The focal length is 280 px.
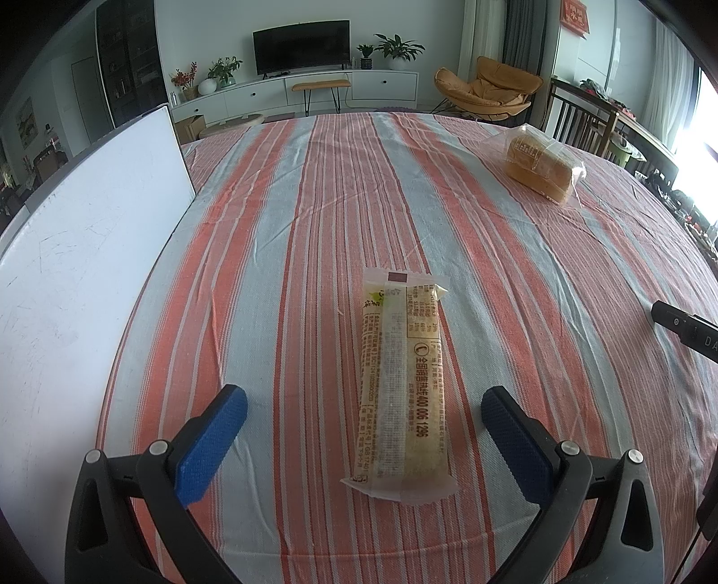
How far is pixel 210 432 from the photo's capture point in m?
0.077

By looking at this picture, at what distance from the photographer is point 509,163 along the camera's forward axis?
226 millimetres

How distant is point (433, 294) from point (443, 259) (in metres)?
0.047

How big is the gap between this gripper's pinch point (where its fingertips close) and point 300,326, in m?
0.040

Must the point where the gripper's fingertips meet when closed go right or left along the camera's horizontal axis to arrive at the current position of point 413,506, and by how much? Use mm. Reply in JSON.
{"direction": "right", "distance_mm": 20}

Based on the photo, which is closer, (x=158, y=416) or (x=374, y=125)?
(x=158, y=416)

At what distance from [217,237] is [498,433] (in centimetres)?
20.9

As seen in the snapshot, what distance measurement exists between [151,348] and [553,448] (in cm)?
19.3

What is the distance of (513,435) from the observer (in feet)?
0.257

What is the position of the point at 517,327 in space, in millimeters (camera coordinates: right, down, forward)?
(84, 10, 134)

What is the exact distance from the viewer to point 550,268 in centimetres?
16.1

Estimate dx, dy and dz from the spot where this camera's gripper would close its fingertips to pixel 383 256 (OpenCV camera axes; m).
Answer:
(0.013, -0.066, 0.034)

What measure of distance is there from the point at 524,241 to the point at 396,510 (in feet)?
0.625

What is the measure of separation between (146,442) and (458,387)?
156 millimetres

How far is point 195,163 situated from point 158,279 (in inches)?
8.76

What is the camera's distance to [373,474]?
0.275 feet

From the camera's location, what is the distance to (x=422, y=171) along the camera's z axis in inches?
9.13

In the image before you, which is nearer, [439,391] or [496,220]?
[439,391]

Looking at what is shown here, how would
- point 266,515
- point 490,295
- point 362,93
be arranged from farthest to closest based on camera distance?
point 362,93, point 490,295, point 266,515

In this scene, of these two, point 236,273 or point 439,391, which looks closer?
point 439,391

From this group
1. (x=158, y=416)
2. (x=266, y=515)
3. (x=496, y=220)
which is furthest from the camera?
(x=496, y=220)

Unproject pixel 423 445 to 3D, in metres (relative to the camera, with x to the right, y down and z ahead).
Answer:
(0.022, 0.048, 0.088)

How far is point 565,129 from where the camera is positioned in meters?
1.343

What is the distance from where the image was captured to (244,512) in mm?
83

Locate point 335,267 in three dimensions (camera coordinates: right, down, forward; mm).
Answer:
(-15, -24, 159)

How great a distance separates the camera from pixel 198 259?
16.6 cm

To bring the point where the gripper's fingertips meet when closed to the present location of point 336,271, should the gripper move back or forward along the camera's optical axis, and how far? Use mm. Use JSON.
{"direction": "forward", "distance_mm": 26}
